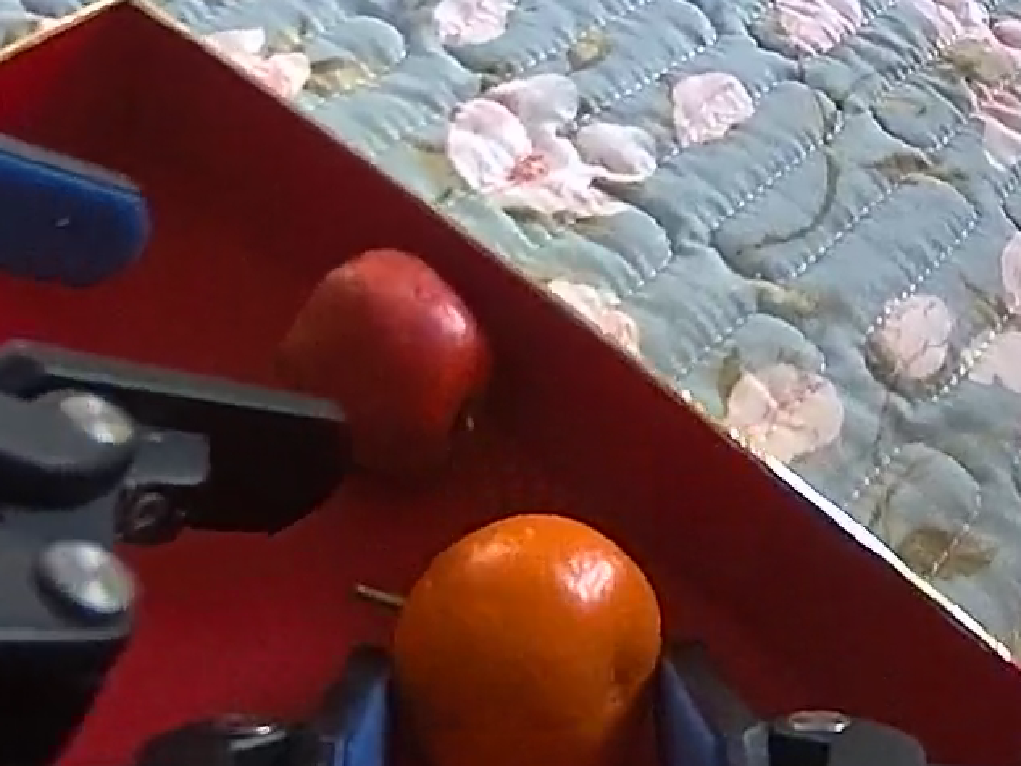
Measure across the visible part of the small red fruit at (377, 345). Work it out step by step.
Actual size ≈ 3.1 cm
Endpoints: (319, 281), (455, 432)
Size in pixels = sqrt((455 - 319)^2 + (432 - 281)^2) = 203 px
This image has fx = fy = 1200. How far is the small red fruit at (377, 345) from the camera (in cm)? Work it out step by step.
Depth = focal length * actual size / size in pixels = 1200 * 3.1 / 203 = 18.3 cm
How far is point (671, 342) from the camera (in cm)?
22.0
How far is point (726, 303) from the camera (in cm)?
22.7
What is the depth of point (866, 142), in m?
0.264
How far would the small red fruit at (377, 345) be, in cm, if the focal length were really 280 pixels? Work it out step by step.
Depth = focal length * actual size / size in pixels = 280 * 3.1 / 203 = 4.3 cm
